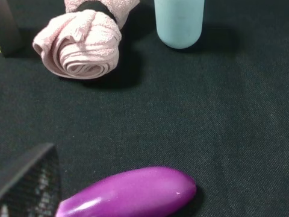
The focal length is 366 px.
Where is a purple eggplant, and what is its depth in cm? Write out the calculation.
Location: (130, 193)
Edge pixels: (79, 191), (196, 191)
Span in the image = 196 - 79 = 117 px
Physical span ≈ 11.2 cm
Depth = focal length · physical span / span in the image = 366 · 11.2 / 117 = 35.0 cm
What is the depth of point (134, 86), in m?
0.487
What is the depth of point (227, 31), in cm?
56.6
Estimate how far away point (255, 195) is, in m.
0.392
